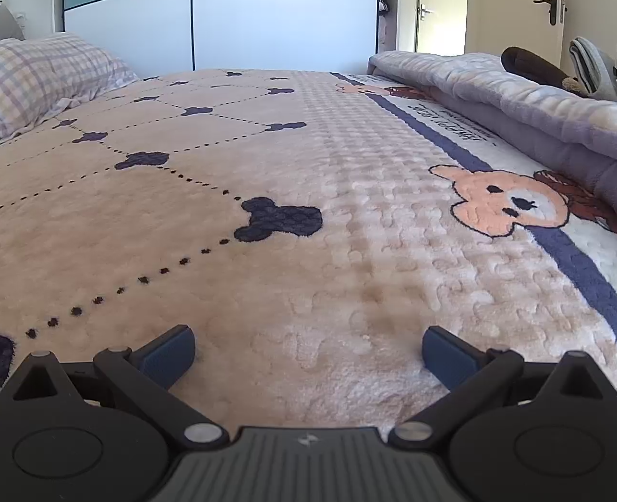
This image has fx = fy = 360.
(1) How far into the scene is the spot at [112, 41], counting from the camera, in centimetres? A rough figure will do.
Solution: about 134 cm
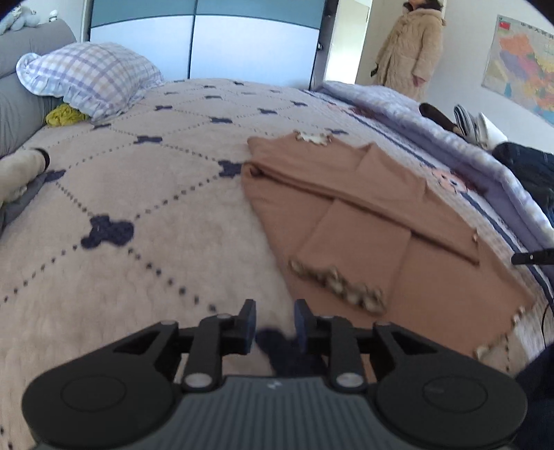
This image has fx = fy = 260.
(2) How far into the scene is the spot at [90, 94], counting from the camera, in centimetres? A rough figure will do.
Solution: about 48 cm
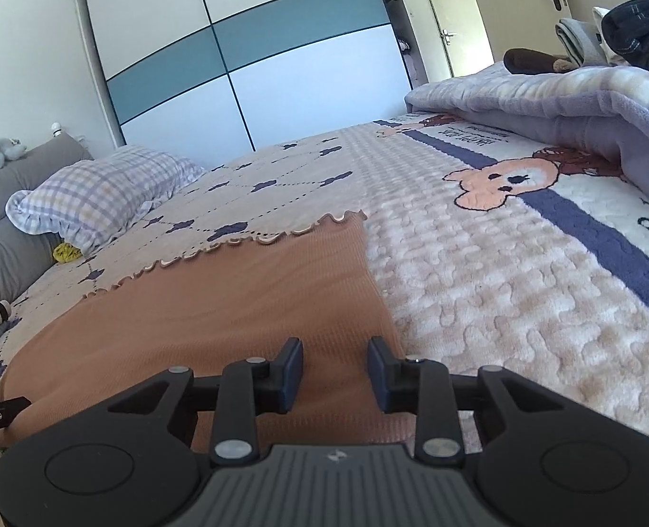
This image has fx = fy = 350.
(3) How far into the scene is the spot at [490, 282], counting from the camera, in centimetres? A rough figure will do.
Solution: about 19 cm
